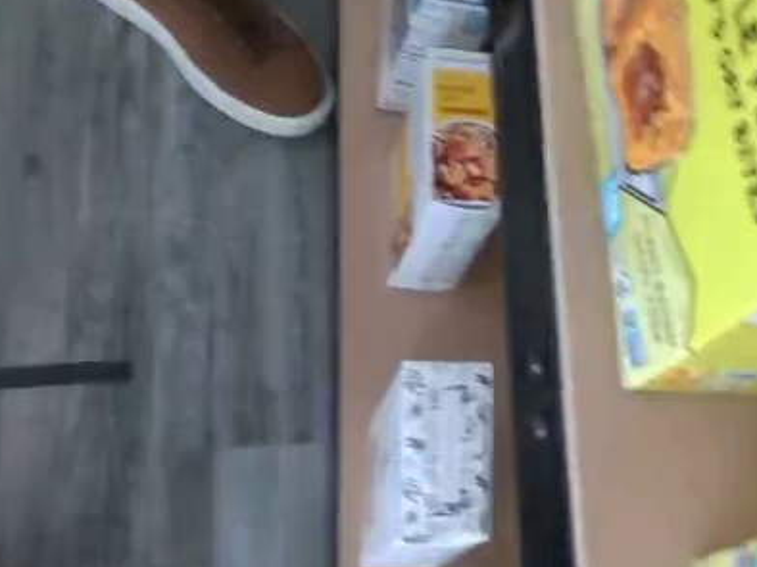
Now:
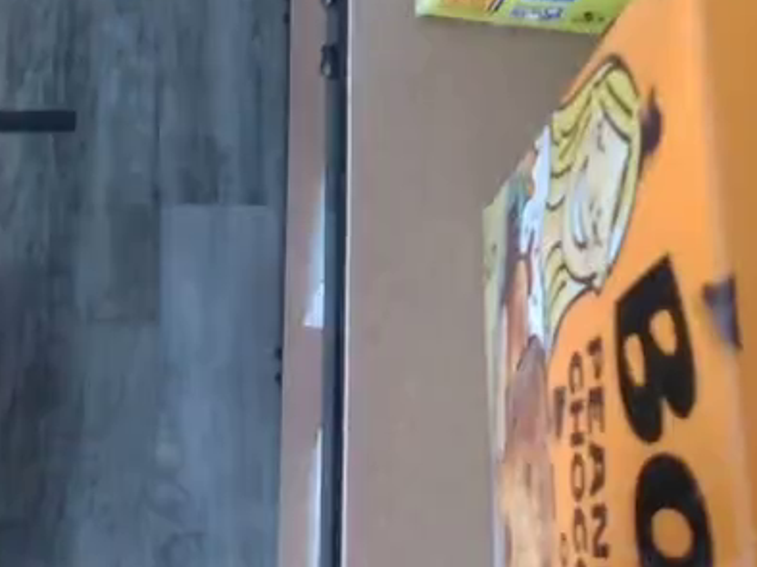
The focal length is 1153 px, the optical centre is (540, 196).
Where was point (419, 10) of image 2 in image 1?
[627, 385]
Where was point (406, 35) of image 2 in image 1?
[616, 407]
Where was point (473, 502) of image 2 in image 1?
out of view
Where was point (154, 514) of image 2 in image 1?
out of view
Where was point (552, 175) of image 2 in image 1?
out of view
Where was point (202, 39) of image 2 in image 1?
[252, 284]
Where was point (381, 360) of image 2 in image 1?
out of view
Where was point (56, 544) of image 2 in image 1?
out of view
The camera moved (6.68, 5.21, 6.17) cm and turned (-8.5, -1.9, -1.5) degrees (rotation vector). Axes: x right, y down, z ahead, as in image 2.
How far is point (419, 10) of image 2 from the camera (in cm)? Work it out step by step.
In image 1: (627, 385)
Lens distortion: small
With the camera's turn undone = (627, 385) rotated by (8.5, 1.9, 1.5) degrees = (662, 215)
Parallax in x = 662 - 419 = 243 px
Pixels from centre = 662 - 540 = 122 px
Depth = (focal length * move right - pixels from centre * move ahead) / parallax = (1153 * 6.68 - 122 * 6.17) / 243 = (7702.04 - 752.74) / 243 = 6949.3 / 243 = 28.6 cm
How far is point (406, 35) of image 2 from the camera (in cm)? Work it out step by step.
In image 1: (616, 407)
Lens distortion: small
With the camera's turn undone = (616, 407) rotated by (8.5, 1.9, 1.5) degrees = (650, 236)
Parallax in x = 650 - 406 = 244 px
Pixels from centre = 650 - 540 = 110 px
Depth = (focal length * move right - pixels from centre * move ahead) / parallax = (1153 * 6.68 - 110 * 6.17) / 244 = (7702.04 - 678.7) / 244 = 7023.34 / 244 = 28.8 cm
